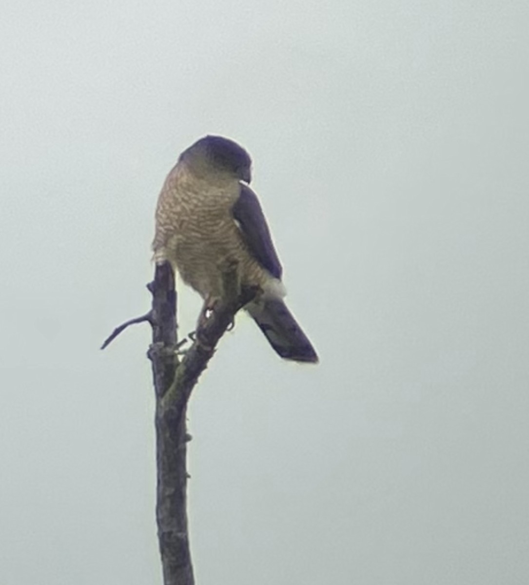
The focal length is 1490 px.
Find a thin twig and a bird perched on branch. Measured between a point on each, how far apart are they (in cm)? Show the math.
Thin twig: pixel (125, 325), depth ≈ 154.9 cm
Bird perched on branch: pixel (225, 236), depth ≈ 181.8 cm
Offset across the image ≈ 14.2 cm
Depth offset = 181.8 − 154.9 = 26.9 cm
Distance = √(offset across the image² + depth offset²) = √(14.2² + 26.9²) = 30.4 cm
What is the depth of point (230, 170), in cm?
184.5
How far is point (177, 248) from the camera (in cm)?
183.8
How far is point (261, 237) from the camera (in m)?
1.806
